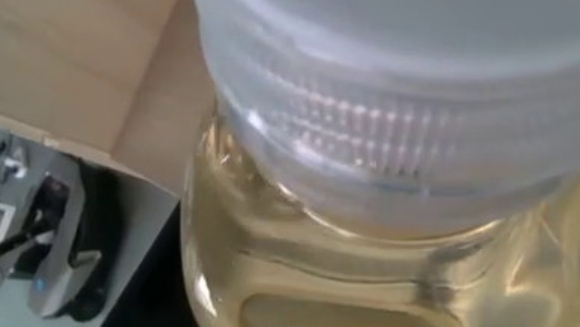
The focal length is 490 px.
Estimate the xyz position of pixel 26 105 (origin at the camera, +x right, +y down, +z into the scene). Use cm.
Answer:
(-39.7, -8.7, 76.5)

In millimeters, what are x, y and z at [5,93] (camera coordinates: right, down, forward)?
(-415, -102, 742)

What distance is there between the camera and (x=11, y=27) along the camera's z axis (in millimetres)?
722

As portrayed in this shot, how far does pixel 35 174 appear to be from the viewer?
6.758 ft

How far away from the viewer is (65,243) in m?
1.688

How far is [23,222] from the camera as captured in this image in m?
1.972

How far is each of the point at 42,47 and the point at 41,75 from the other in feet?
0.140

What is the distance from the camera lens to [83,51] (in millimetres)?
797

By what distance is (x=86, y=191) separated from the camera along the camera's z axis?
1.711m

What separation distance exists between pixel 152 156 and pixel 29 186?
4.993ft

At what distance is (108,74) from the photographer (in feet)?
2.738

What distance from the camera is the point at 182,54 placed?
2.728 ft

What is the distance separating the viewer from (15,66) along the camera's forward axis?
74.1 centimetres

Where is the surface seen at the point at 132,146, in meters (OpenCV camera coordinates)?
(-0.258, -0.028, 0.824)

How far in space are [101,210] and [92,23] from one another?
3.560 ft

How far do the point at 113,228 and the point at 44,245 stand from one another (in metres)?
0.230
